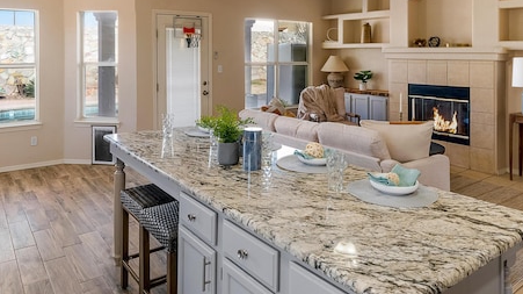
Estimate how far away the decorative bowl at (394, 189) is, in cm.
178.8
